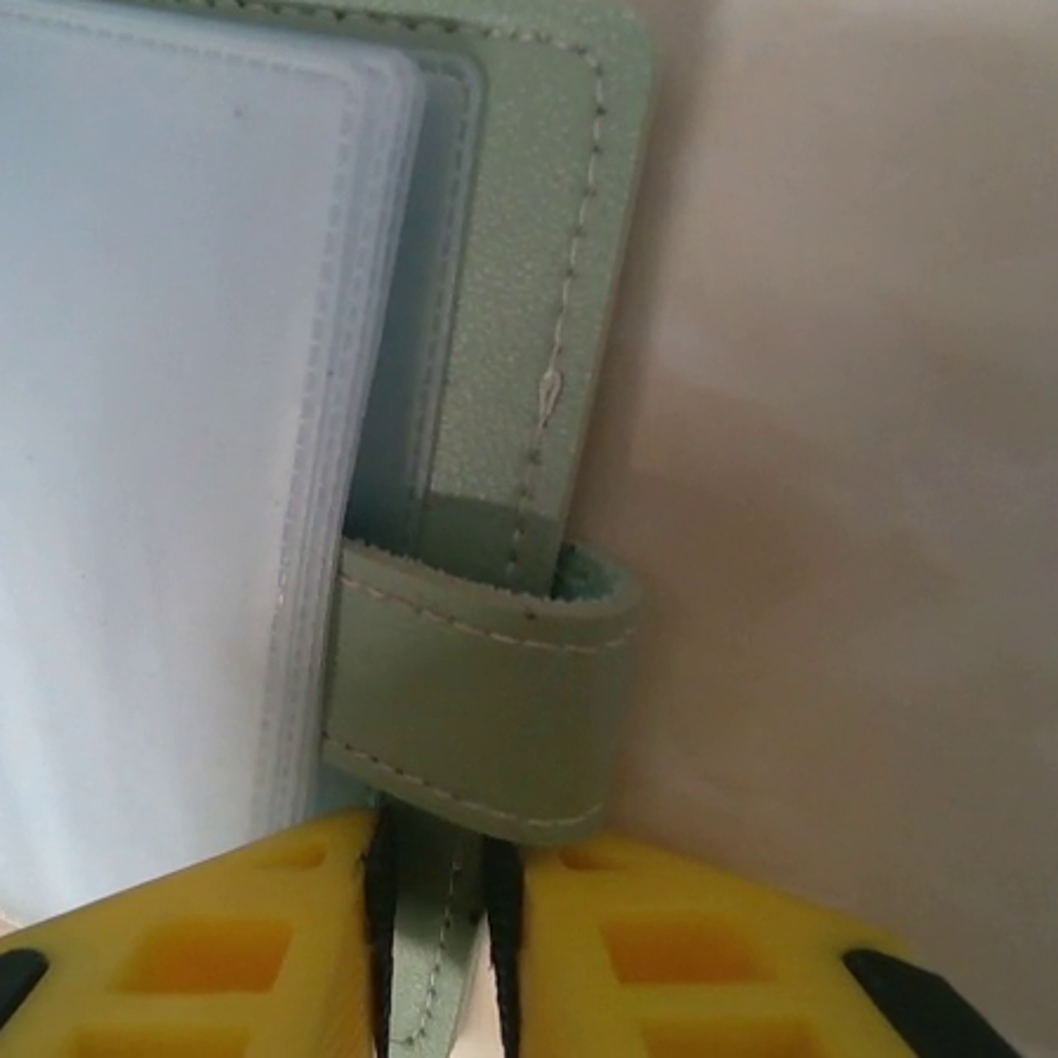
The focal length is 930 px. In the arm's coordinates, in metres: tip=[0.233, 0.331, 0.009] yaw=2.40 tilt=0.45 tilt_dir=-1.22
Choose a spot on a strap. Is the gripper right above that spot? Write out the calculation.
Strap: at (474, 698)
Spot straight below the gripper: (447, 852)
Error right in the image ≈ 0.008 m
Error up in the image ≈ 0.024 m
Image right, in the arm's axes = (cos(yaw), sin(yaw)) = (cos(2.40), sin(2.40)) = (-0.737, 0.675)
Image up, in the arm's axes = (-sin(yaw), cos(yaw)) = (-0.675, -0.737)
Move = error right * image right + error up * image up = 0.008 * (-0.737, 0.675) + 0.024 * (-0.675, -0.737) = (-0.022, -0.012) m
New position = tip + move = (0.233, 0.331) + (-0.022, -0.012) = (0.211, 0.319) m
Distance to move = sqrt((-0.022)^2 + (-0.012)^2) = 0.025 m
Lined up (within 0.02 m)? 0.025 >= 0.02, so no
